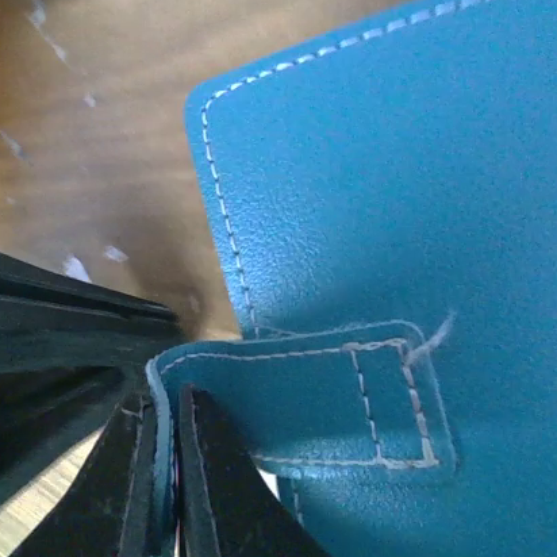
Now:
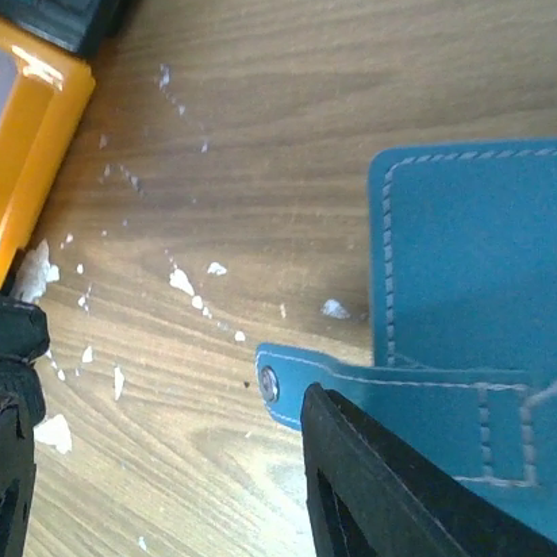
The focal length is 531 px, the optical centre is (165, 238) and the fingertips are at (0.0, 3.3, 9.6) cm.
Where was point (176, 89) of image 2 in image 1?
[53, 27]
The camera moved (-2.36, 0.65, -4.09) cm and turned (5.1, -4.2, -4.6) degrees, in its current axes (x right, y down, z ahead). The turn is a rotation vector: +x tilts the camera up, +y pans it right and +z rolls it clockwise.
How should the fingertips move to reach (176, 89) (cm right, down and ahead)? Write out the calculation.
Same point in image 1: (53, 27)
Lens distortion: small
Corrected for the turn = (53, 27) rotated by (-5.1, 4.2, 4.6) degrees = (111, 76)
Shift in x = 111 - 176 = -65 px
Pixels from centre = 111 - 165 = -54 px
Depth = (focal length * move right - pixels from centre * move ahead) / shift = (531 * (-2.36) - (-54) * (-4.09)) / (-65) = (-1253.16 - 220.86) / (-65) = -1474.02 / (-65) = 22.7 cm
Right of the camera = (x - centre x) * depth / focal length = (176 - 165) * 22.7 / 531 = 0.5 cm
Down from the camera = (y - centre y) * depth / focal length = (89 - 238) * 22.7 / 531 = -6.4 cm
Offset = (right, down, depth) - fingertips = (0.5, -6.4, 22.7) - (0.0, 3.3, 9.6) = (0.5, -9.7, 13.1) cm
If I closed now, would that point be between the fingertips? no
